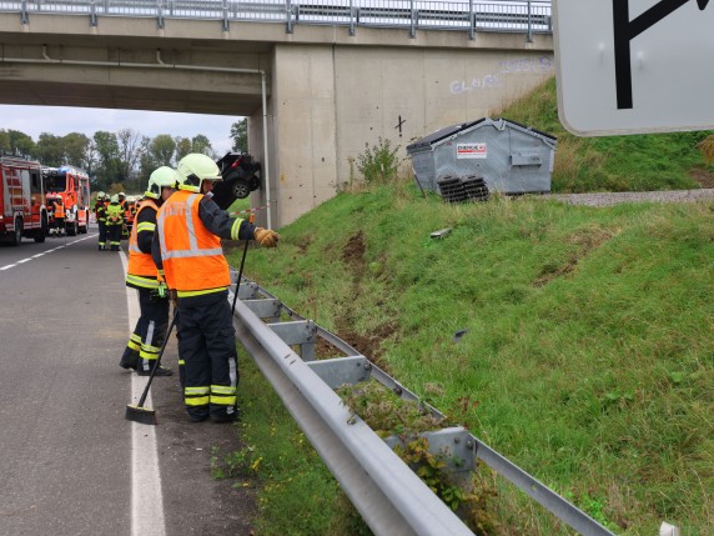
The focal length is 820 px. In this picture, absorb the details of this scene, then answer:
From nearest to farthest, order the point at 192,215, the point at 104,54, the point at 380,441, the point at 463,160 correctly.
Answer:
1. the point at 380,441
2. the point at 192,215
3. the point at 463,160
4. the point at 104,54

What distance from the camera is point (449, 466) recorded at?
3.33 meters

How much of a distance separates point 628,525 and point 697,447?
0.70 metres

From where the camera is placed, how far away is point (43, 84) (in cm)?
2464

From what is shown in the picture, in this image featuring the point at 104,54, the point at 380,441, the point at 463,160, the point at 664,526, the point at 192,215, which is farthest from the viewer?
the point at 104,54

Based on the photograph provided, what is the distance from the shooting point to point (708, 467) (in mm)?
3984

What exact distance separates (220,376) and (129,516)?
1938 mm

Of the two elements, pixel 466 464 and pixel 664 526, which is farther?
pixel 466 464

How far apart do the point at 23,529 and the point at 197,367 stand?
7.48ft

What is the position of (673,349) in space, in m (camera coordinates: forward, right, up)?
(5.06, 1.97, -0.50)

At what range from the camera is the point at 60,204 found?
36.8 m

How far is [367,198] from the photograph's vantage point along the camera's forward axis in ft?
56.0

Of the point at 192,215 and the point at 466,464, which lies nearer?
the point at 466,464

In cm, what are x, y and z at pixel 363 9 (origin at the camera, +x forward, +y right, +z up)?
(2339, 20, 737)

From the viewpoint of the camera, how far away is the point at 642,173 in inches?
746

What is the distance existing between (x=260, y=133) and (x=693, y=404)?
24.0 m

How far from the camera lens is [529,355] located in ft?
20.1

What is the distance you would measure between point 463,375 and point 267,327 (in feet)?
5.19

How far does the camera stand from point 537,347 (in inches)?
241

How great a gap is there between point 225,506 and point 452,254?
551 cm

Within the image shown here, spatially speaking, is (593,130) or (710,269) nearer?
(593,130)

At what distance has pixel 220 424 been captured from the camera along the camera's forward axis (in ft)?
21.2

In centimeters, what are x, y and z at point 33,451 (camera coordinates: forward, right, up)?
(571, -224, -127)
